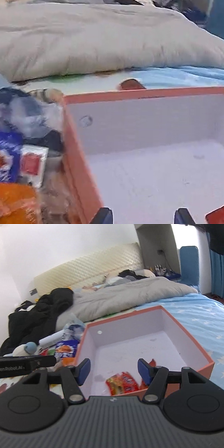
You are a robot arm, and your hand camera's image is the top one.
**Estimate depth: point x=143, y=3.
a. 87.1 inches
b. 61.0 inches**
b

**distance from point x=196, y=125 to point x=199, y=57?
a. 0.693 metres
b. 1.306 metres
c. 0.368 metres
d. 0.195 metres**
c

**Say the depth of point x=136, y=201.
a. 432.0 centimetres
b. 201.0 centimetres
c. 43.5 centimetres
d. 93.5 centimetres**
c

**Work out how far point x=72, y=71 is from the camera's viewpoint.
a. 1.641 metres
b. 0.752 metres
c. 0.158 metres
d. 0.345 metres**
b

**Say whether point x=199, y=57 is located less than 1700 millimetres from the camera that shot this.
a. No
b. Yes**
b

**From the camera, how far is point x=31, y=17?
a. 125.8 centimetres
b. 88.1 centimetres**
b

